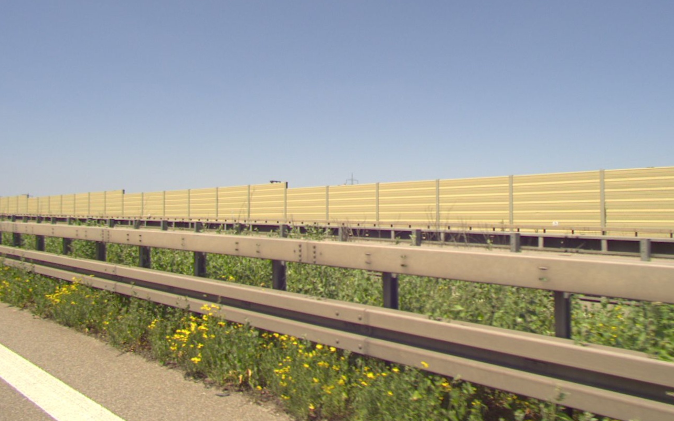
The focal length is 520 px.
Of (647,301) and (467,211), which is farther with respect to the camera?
(467,211)

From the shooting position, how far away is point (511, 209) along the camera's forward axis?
28862mm

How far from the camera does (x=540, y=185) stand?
90.9 feet

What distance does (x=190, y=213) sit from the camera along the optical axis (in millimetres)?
53319

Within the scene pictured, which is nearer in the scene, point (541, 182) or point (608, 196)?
point (608, 196)

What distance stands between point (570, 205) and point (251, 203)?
91.3ft

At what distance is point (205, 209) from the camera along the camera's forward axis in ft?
168

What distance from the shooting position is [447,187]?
32.0 metres

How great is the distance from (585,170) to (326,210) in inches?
756

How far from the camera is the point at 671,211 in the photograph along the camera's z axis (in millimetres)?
23226

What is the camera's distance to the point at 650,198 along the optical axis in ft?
78.4

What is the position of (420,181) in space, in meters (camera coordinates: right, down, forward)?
(5.42, -1.81, 33.37)

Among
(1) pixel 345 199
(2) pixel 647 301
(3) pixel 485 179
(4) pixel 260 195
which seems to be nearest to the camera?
(2) pixel 647 301

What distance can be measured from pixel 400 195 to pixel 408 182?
115 cm

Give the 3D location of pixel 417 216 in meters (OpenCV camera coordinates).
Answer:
(5.26, 0.34, 33.53)

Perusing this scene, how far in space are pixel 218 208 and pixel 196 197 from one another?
3911 millimetres

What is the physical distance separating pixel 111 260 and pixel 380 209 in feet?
86.7

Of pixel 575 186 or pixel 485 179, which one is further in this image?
pixel 485 179

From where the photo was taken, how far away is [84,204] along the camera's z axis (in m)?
72.1

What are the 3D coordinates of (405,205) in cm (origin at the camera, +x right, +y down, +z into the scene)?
(459, -35, 3430)

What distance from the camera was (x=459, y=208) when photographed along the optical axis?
31.4 meters

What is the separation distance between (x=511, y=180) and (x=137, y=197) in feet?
151

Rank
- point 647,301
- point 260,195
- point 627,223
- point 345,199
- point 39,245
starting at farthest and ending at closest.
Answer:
1. point 260,195
2. point 345,199
3. point 627,223
4. point 39,245
5. point 647,301
